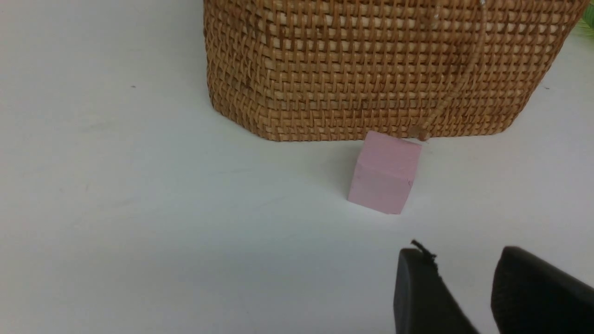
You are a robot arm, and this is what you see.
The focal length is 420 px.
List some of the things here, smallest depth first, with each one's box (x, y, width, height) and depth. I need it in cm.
1. pink cube: [348, 131, 74, 83], 24.7 cm
2. brown wicker basket: [204, 0, 386, 141], 25.9 cm

